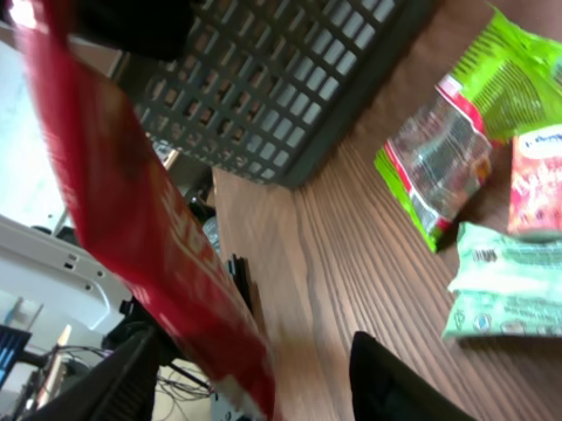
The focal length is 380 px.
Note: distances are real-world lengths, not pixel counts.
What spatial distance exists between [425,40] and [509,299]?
340mm

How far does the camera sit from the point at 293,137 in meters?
0.493

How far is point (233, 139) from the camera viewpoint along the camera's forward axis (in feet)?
1.540

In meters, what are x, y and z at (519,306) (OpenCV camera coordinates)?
(0.130, 0.053, 0.216)

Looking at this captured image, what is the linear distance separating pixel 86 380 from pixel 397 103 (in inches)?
17.28

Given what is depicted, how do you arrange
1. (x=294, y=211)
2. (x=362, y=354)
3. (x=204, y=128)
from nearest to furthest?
(x=362, y=354) → (x=204, y=128) → (x=294, y=211)

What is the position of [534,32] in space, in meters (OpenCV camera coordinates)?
(0.214, -0.152, 0.336)

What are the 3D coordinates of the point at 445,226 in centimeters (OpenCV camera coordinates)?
(12.8, 1.2, 30.5)

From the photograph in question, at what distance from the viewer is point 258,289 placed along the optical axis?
50.9cm

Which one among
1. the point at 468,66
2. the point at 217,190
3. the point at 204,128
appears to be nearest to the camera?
the point at 468,66

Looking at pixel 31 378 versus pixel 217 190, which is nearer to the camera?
pixel 217 190

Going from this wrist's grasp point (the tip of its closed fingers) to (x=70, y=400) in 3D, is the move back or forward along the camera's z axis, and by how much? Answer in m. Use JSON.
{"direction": "back", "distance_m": 0.037}

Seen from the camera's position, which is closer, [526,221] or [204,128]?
[526,221]

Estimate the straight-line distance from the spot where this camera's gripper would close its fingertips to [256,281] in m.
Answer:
0.432

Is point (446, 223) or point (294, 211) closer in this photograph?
point (446, 223)

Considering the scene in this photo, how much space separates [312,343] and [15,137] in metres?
2.539

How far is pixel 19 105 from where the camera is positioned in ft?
6.961

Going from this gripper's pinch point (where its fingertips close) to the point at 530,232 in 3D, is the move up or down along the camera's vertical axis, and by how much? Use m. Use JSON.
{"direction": "up", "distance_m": 0.022}

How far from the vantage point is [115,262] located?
0.225ft

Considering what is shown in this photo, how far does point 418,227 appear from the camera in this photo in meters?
0.334

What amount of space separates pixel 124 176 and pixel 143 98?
0.380m

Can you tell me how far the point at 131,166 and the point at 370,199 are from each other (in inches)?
14.24

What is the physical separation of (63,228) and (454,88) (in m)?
2.785

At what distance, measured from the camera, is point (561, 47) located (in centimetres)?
25.8

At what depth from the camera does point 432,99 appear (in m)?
0.356

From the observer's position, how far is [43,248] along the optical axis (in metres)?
0.336

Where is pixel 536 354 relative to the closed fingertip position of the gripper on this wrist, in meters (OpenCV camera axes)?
(0.155, 0.050, 0.136)
